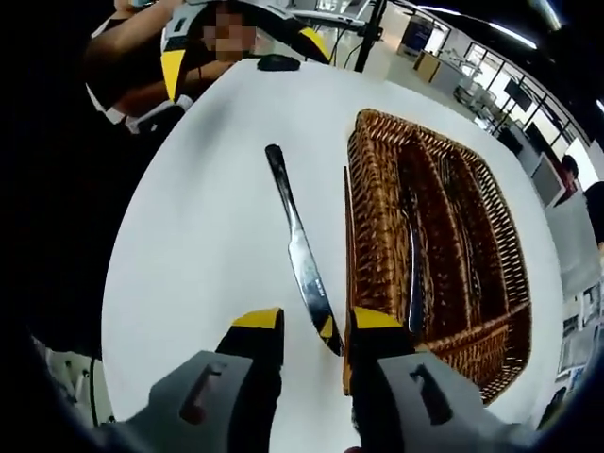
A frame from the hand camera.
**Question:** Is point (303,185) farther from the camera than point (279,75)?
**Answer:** No.

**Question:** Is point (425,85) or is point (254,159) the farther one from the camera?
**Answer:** point (425,85)

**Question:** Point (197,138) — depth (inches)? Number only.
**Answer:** 8.5

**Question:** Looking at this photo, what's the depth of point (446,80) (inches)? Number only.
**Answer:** 113.8

